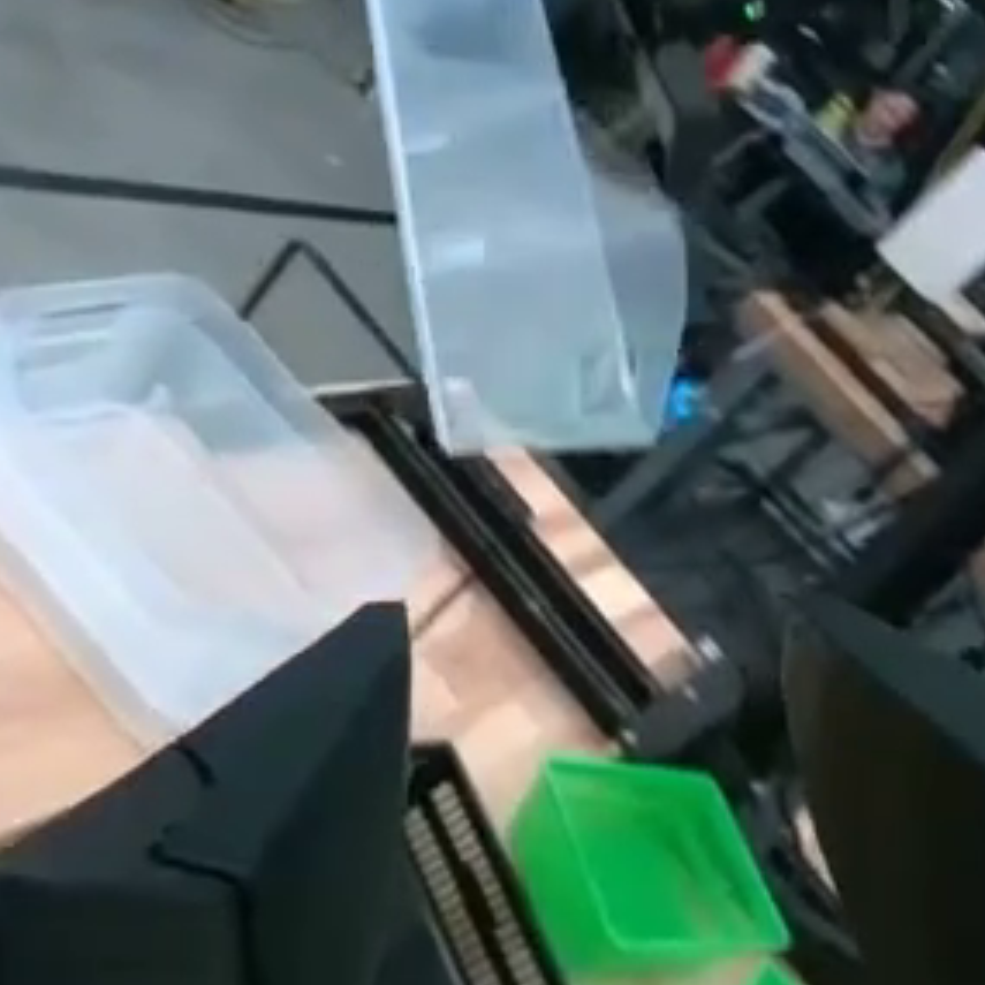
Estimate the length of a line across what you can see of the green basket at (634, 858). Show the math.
Real span ~ 11.7 cm
Edge pixels: (639, 765), (656, 968)
Apparent span = sqrt((656 - 639)**2 + (968 - 765)**2) = 204 px
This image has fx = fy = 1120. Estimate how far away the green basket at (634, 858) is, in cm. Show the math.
Distance from the camera = focal length * real span / apparent span = 1120 * 11.7 / 204 = 64.2 cm
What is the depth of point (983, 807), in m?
0.07
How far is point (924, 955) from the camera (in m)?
0.08
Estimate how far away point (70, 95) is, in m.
2.77
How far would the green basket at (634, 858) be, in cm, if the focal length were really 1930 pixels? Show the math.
Distance from the camera = focal length * real span / apparent span = 1930 * 11.7 / 204 = 110.7 cm
